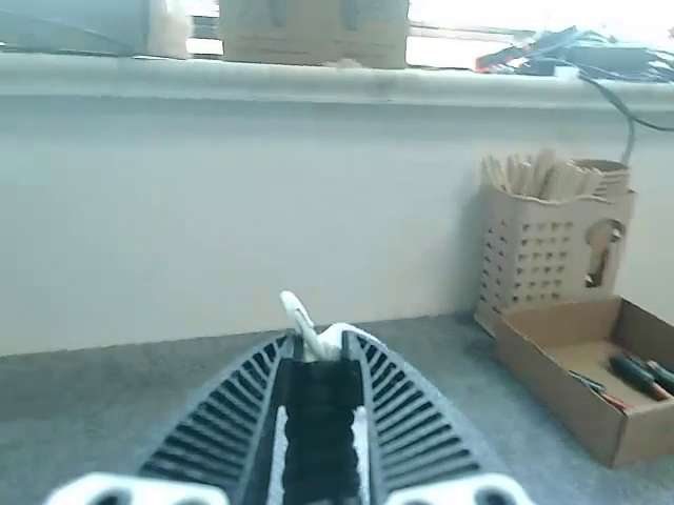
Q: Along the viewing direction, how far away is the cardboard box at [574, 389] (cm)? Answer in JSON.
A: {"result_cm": 44.1}
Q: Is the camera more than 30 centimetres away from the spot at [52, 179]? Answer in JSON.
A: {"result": true}
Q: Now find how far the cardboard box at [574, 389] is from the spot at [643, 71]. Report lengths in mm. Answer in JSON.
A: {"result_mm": 424}
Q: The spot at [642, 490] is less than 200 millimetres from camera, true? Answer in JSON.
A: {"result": false}
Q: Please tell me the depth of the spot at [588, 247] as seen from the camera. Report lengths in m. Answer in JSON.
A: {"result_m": 0.592}
